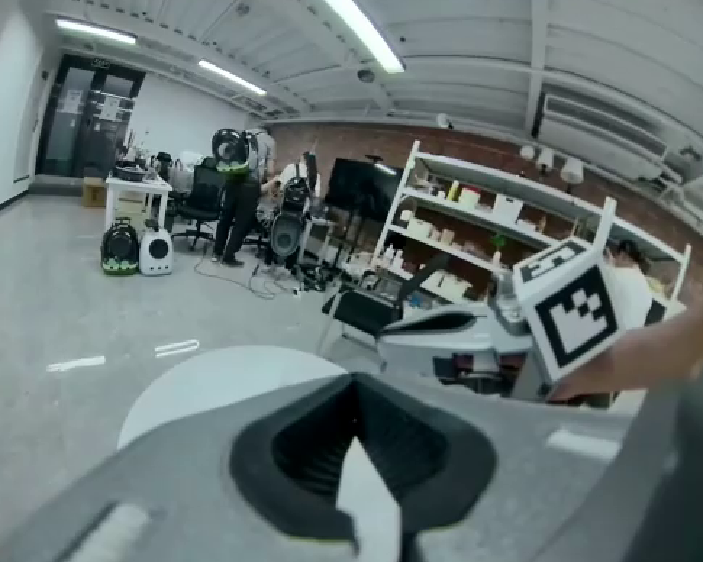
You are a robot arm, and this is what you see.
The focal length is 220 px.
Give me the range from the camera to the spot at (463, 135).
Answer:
From the lens, the spot at (463, 135) is about 90.7 inches away.
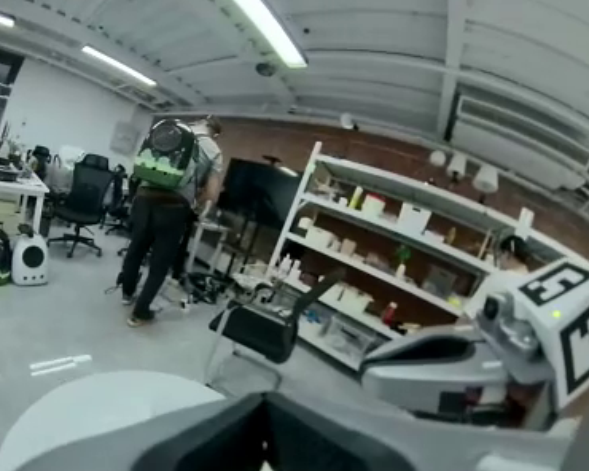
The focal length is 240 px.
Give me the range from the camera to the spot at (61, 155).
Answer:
From the lens, the spot at (61, 155) is about 103.8 inches away.
